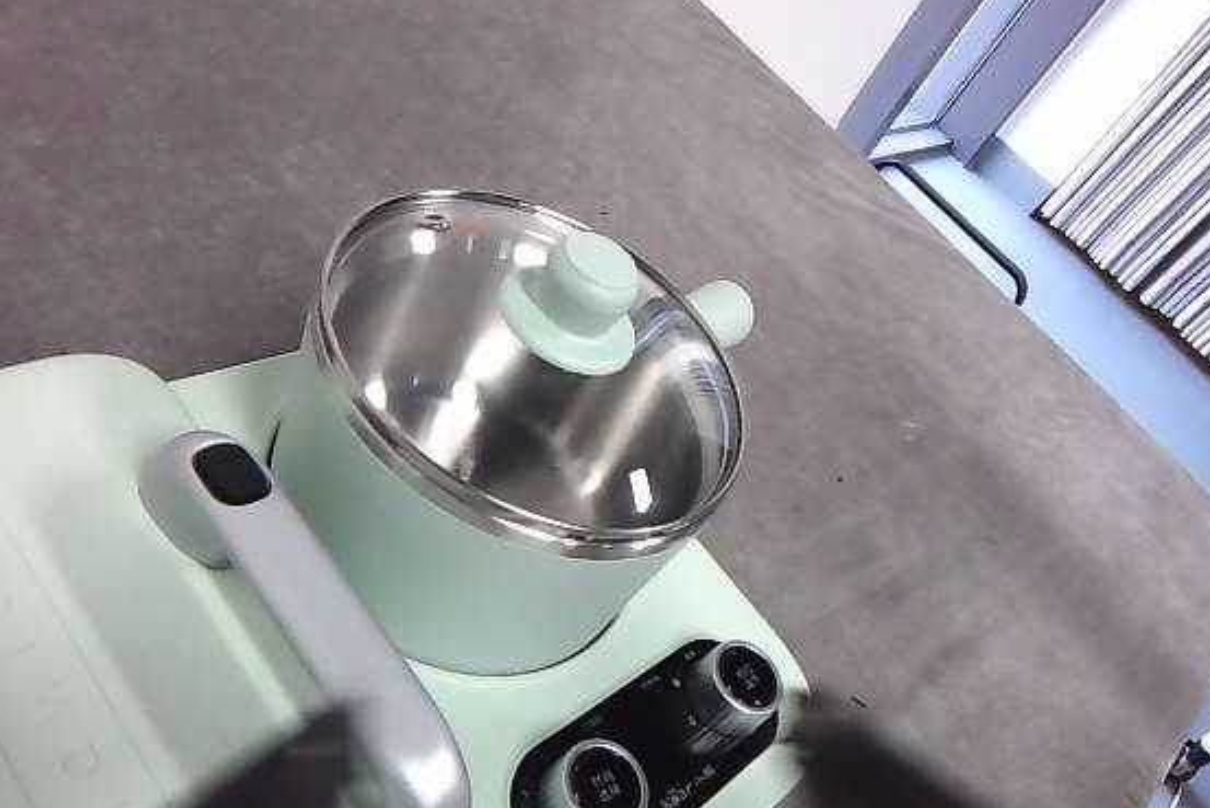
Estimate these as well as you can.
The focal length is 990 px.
Cropping slivers off the image's lower edge, which object is lost sooner, the lid or the knob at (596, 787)?
Answer:
The knob
Which has less clearance from the photo's top edge, the knob or the lid?
Answer:
The lid
Should the robot plan a narrower path for the lid than for the knob?
Answer:
No
Which of the lid or the knob would a compact lightbox less easily hold for photographing?
Answer:
The lid
